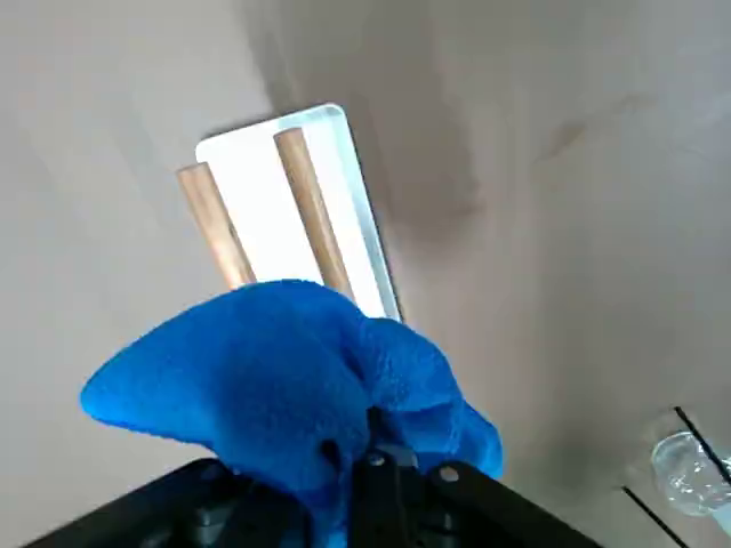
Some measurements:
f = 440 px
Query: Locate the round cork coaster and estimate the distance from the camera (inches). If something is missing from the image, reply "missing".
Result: missing
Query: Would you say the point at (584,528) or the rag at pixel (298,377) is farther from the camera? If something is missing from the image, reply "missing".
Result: The point at (584,528), it's more distant.
